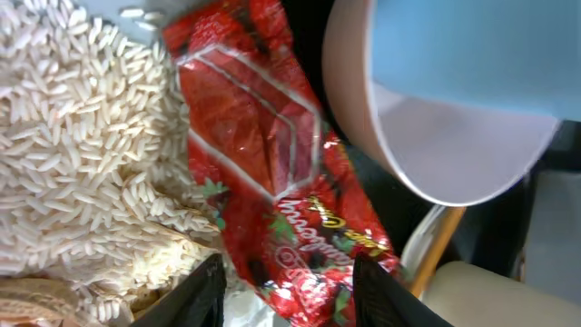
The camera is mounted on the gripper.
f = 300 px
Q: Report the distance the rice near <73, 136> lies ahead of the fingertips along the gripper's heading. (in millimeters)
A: 10 millimeters.
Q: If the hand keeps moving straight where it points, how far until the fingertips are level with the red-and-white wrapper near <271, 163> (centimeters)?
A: 2.0 centimeters.
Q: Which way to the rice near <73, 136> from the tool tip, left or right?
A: Left.
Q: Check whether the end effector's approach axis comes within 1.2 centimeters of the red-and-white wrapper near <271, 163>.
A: No.
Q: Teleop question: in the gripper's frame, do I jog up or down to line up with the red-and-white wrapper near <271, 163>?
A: Up.
